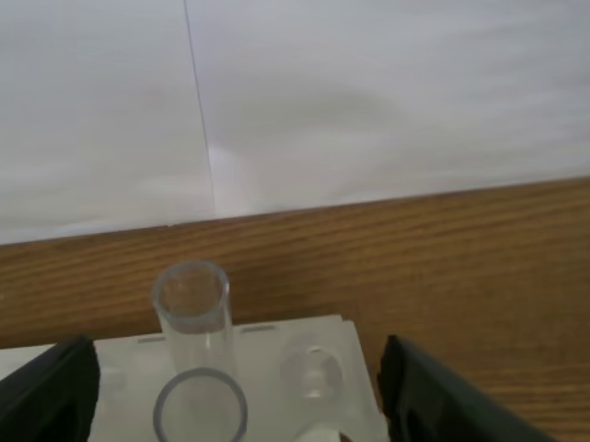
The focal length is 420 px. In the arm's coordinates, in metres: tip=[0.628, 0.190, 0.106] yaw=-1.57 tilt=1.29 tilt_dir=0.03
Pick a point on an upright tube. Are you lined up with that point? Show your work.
Upright tube: pixel (190, 304)
Spot straight below the gripper: (247, 405)
Gap right in the picture ≈ -0.038 m
Gap up in the picture ≈ 0.088 m
Picture right, in the arm's axes = (cos(yaw), sin(yaw)) = (cos(-1.57), sin(-1.57)) = (0.001, -1.000)
Picture up, in the arm's axes = (-sin(yaw), cos(yaw)) = (1.000, 0.001)
Move = gap right · picture right + gap up · picture up = -0.038 · (0.001, -1.000) + 0.088 · (1.000, 0.001) = (0.088, 0.038) m
Target = tip + move = (0.628, 0.190) + (0.088, 0.038) = (0.716, 0.228) m
Length of the move = √(0.088² + 0.038²) = 0.096 m
Lined up (within 0.02 m)? 0.096 ≥ 0.02, so no
